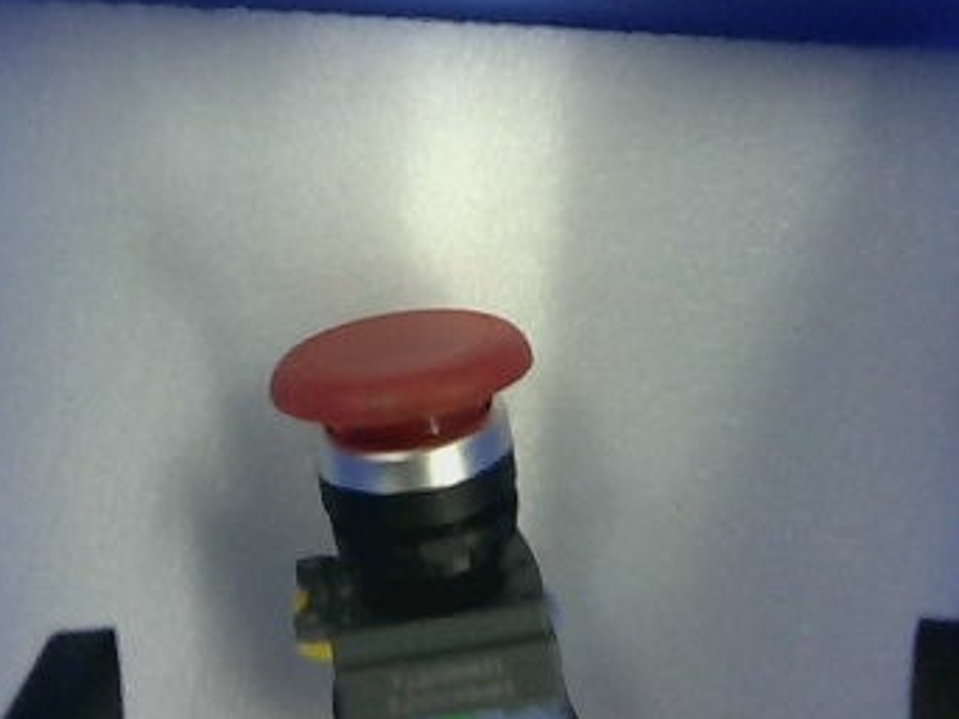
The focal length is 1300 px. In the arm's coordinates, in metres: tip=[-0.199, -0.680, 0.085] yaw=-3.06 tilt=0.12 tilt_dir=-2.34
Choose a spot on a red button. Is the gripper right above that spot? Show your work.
Red button: at (415, 566)
Going straight down, the gripper lands at: (482, 588)
Offset right in the picture ≈ -0.010 m
Offset up in the picture ≈ 0.004 m
Picture right, in the arm's axes = (cos(yaw), sin(yaw)) = (cos(-3.06), sin(-3.06)) = (-0.997, -0.082)
Picture up, in the arm's axes = (-sin(yaw), cos(yaw)) = (0.082, -0.997)
Move = offset right · picture right + offset up · picture up = -0.010 · (-0.997, -0.082) + 0.004 · (0.082, -0.997) = (0.010, -0.003) m
New position = tip + move = (-0.199, -0.680) + (0.010, -0.003) = (-0.189, -0.683) m
Length of the move = √(0.010² + (-0.003)²) = 0.010 m
Lined up (within 0.02 m)? 0.010 < 0.02, so yes
